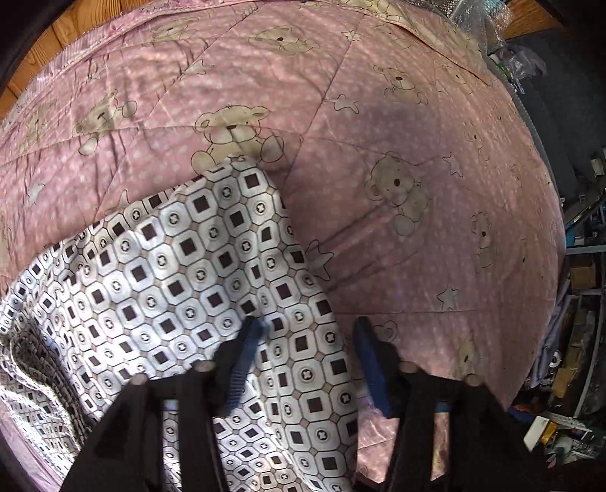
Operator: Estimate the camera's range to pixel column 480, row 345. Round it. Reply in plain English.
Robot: It's roughly 19 cm from the lens.
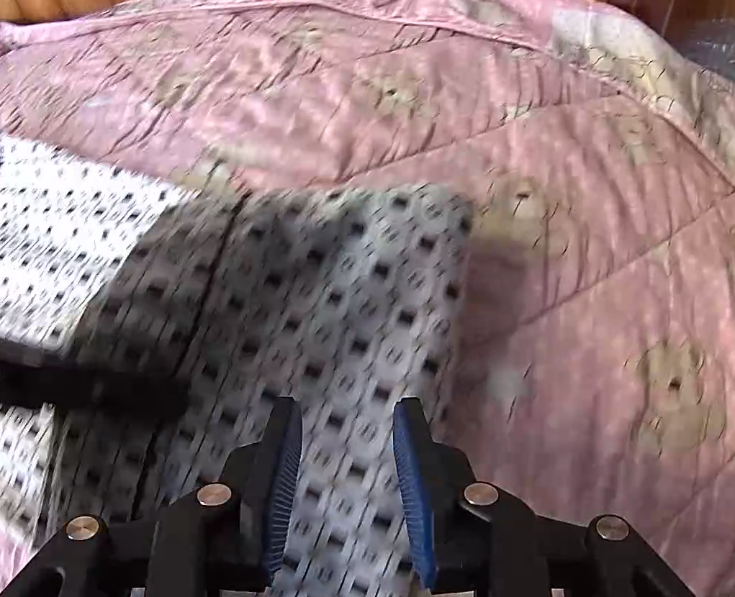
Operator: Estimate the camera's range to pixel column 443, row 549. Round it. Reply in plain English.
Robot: It's roughly 7 cm from the lens.
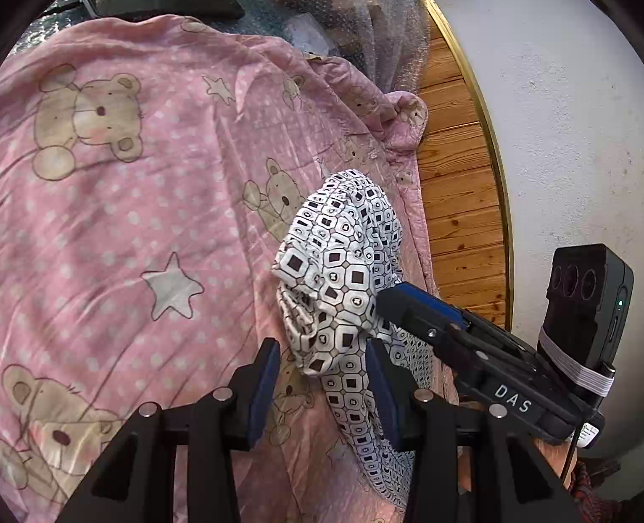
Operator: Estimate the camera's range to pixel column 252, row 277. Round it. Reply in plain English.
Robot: It's roughly 13 cm from the lens.
